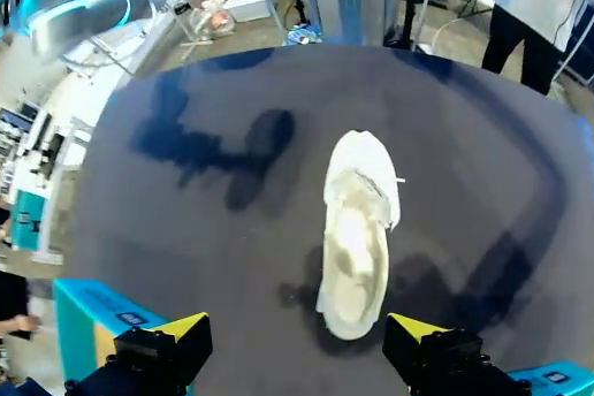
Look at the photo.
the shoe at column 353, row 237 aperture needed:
7 centimeters
